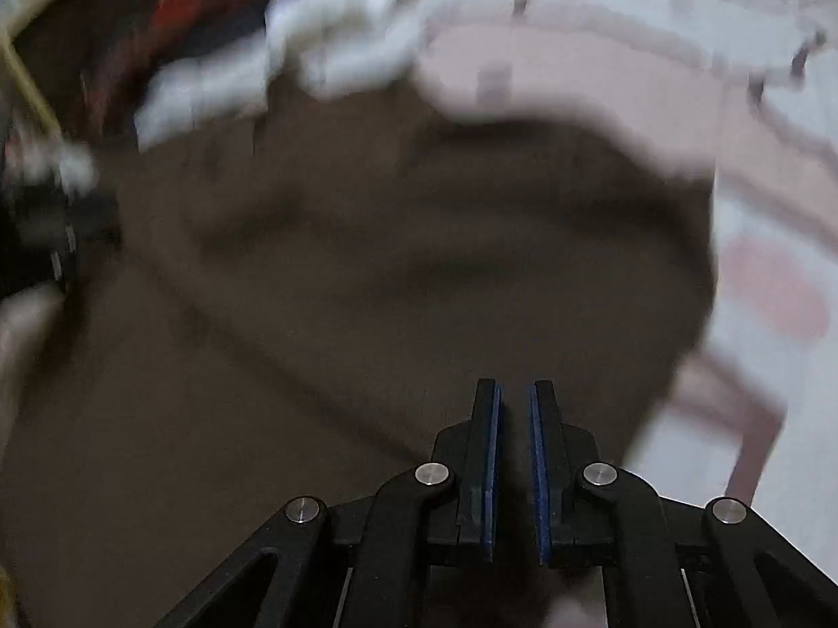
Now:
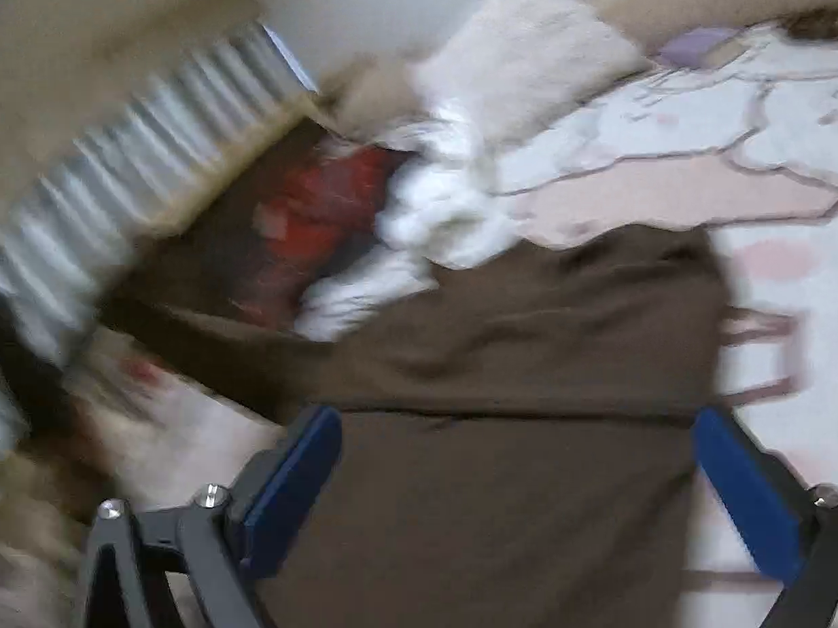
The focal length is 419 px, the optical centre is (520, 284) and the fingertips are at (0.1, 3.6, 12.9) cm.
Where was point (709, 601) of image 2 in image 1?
out of view
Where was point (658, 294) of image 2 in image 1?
[576, 256]
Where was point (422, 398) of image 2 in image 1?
[186, 280]
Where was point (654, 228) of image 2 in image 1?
[602, 141]
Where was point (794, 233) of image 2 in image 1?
[811, 261]
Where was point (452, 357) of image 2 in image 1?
[240, 230]
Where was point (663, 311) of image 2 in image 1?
[575, 289]
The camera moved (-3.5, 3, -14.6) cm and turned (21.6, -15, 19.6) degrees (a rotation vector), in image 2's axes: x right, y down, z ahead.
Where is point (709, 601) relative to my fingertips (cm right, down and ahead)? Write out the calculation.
In image 1: out of view, so can't triangulate
Depth ≈ 14.0 cm
Right of the camera ≈ 8.9 cm
Down from the camera ≈ 15.0 cm
Offset = (right, down, depth) - fingertips = (8.9, 15.0, 14.0) - (0.1, 3.6, 12.9) = (8.8, 11.4, 1.1) cm
Is that point where the fingertips would close? no
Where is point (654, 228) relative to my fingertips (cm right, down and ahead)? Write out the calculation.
In image 1: (602, 141)
Lens distortion: too large to triangulate
Depth ≈ 33.7 cm
Right of the camera ≈ 11.2 cm
Down from the camera ≈ -4.7 cm
Offset = (right, down, depth) - fingertips = (11.2, -4.7, 33.7) - (0.1, 3.6, 12.9) = (11.1, -8.3, 20.8) cm
Is that point where the fingertips would close? no
